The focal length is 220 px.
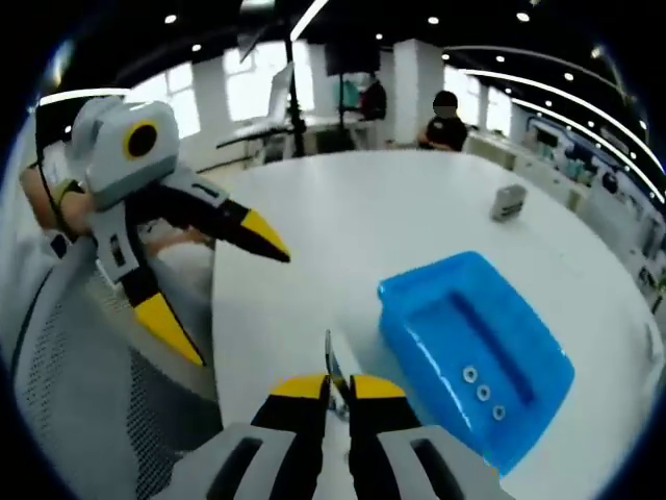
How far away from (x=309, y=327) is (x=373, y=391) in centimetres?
12.3

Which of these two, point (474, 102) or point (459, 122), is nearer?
point (459, 122)

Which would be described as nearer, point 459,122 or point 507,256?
point 507,256

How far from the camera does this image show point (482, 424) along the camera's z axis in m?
0.114

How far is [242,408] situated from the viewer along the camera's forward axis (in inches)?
5.41

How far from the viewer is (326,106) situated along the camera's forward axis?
323.9 centimetres

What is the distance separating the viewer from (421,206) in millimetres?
379

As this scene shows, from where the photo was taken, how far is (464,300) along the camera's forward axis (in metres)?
0.207

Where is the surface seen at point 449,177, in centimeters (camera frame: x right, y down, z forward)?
(31.3, -24.4, 52.4)

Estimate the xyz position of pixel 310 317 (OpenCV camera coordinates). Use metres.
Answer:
(-0.024, 0.050, 0.208)

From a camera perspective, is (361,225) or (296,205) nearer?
(361,225)

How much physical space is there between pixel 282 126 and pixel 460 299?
731mm

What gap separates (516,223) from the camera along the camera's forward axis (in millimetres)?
355

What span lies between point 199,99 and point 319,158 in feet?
12.476

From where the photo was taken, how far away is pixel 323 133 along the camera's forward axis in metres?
2.277

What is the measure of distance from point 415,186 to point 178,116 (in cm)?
426.3

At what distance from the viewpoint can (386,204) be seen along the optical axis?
38.2cm

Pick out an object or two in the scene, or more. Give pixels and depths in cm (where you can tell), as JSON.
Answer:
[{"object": "white table", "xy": [343, 240], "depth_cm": 30.0}, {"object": "tweezers", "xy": [328, 359]}, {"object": "blue container", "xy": [475, 348], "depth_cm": 16.9}]
